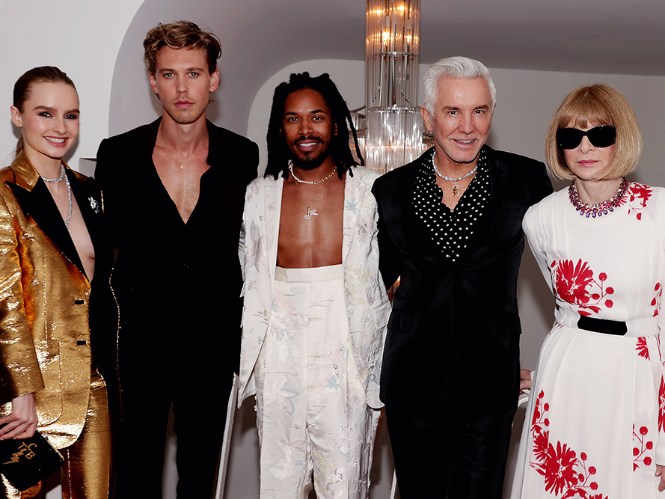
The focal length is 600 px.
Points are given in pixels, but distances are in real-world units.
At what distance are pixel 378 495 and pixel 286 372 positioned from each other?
10.3 ft

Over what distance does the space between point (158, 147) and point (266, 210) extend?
58cm

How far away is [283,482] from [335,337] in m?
0.65

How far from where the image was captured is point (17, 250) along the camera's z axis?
224cm

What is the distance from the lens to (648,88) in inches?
227

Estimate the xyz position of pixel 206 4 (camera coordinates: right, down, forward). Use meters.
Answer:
(-0.71, -1.39, 3.42)

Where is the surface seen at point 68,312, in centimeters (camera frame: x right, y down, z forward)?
(-101, 24, 232)

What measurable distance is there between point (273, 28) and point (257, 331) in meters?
2.53

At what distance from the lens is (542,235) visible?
215 cm

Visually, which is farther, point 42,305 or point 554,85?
point 554,85

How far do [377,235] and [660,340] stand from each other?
3.71 feet

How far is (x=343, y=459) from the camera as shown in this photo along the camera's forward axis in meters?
2.49

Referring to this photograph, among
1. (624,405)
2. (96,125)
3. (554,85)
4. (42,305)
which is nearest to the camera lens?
(624,405)

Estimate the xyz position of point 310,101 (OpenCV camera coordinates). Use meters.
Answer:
(-0.09, -0.64, 2.60)

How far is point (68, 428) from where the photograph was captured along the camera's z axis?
2.28 meters

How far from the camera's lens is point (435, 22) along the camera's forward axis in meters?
4.15

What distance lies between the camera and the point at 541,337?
19.2 ft

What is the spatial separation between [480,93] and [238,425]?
330 centimetres

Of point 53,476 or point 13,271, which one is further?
point 53,476

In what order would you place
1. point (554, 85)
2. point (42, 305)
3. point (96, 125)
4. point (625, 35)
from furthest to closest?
1. point (554, 85)
2. point (625, 35)
3. point (96, 125)
4. point (42, 305)

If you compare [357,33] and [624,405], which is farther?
[357,33]

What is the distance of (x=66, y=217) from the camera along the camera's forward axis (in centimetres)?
240

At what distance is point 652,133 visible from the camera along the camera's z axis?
5.79 meters
